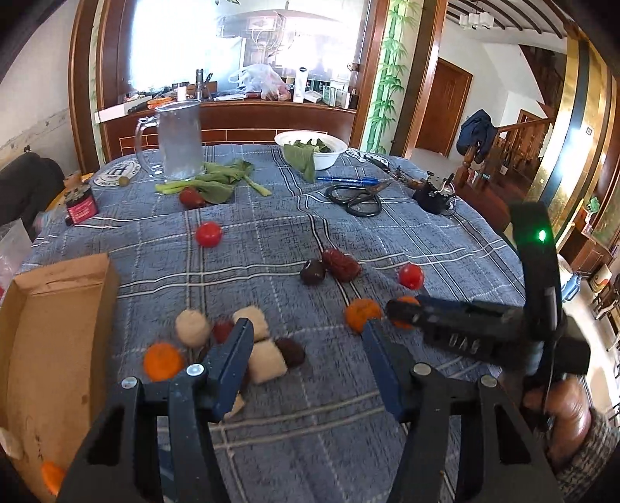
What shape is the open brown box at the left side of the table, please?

Rectangular

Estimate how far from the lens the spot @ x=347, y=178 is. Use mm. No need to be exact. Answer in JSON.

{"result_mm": 417}

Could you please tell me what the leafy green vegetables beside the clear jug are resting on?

They are resting on the cloth that covers the table.

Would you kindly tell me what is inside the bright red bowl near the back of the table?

The bowl near the back of the table is actually white, and it has green leafy pieces in it.

